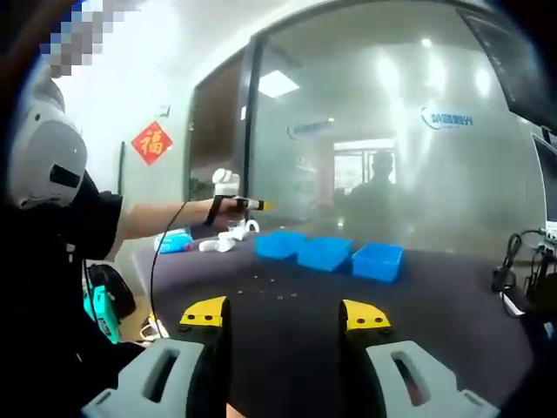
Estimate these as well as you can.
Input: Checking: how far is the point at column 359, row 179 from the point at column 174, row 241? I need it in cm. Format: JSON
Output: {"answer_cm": 74.3}
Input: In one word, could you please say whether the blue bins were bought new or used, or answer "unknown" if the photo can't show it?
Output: Unknown
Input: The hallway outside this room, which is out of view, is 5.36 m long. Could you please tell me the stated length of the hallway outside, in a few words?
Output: 5.36 m
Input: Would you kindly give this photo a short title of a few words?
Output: Robot gripper facing a dark tabletop
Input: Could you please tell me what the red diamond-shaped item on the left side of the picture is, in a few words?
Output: A decoration with a Chinese character
